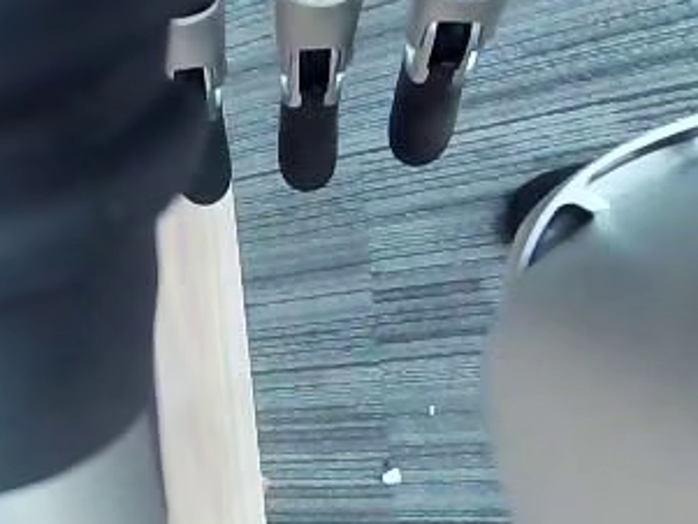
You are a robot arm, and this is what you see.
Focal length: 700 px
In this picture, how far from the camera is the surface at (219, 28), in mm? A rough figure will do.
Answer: 140 millimetres
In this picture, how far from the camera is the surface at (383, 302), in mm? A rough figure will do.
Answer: 610 millimetres
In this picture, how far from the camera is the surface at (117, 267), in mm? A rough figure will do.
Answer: 58 millimetres
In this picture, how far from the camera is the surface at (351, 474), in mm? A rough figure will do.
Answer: 606 millimetres
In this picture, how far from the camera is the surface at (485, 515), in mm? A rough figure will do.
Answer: 583 millimetres
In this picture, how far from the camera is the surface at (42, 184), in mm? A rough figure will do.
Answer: 50 millimetres
